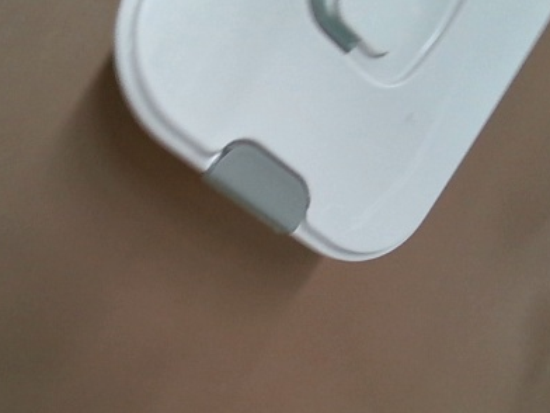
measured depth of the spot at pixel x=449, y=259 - 59.9 cm
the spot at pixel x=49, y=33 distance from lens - 40.6 cm
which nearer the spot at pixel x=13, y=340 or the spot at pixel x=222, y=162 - The spot at pixel x=222, y=162
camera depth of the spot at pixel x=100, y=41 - 42.2 cm
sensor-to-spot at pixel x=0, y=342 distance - 41.0 cm
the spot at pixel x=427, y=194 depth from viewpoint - 37.6 cm
